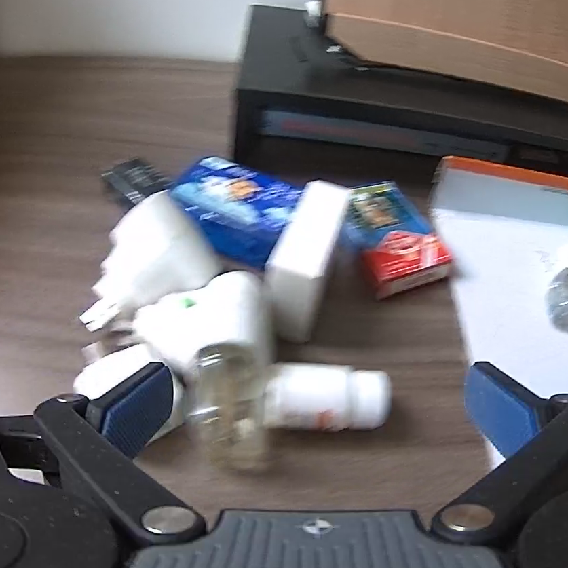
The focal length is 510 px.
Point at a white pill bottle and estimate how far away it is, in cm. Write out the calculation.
Position in the image: (327, 398)
Edges: (327, 431), (330, 366)
Size in the image = √((330 - 327)² + (431 - 366)²) = 65 px
Physical size ≈ 3.2 cm
Distance = focal length · physical size / size in the image = 510 · 3.2 / 65 = 25.1 cm
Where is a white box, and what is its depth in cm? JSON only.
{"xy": [308, 258], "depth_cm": 25.8}
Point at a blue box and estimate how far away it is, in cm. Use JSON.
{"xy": [235, 207], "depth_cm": 31.4}
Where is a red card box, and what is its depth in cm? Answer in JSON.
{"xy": [395, 241], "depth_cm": 33.7}
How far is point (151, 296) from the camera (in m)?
0.259
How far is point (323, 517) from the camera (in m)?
0.061
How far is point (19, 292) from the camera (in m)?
0.275
